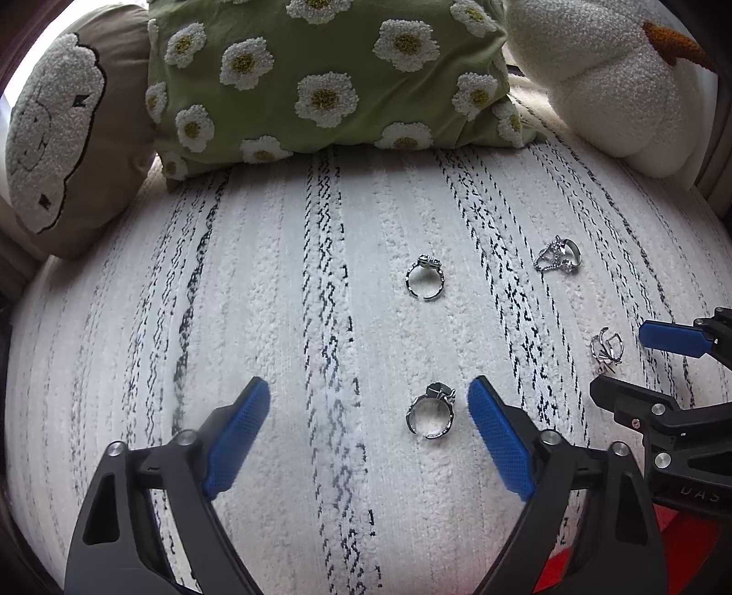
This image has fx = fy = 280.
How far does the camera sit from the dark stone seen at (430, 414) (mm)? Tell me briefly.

The dark stone seen at (430, 414) appears at a camera distance of 124 mm.

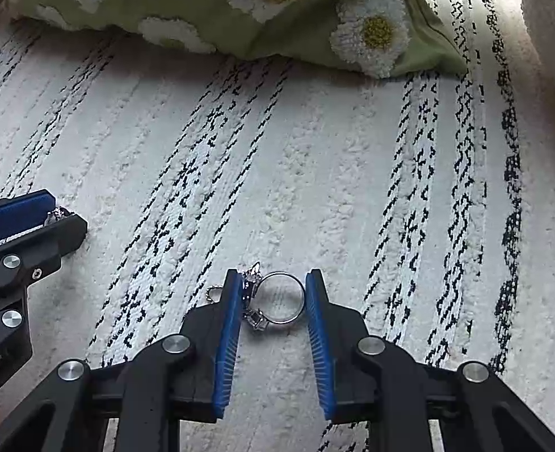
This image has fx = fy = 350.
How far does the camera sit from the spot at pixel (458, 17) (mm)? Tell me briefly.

The spot at pixel (458, 17) appears at a camera distance of 191 mm.

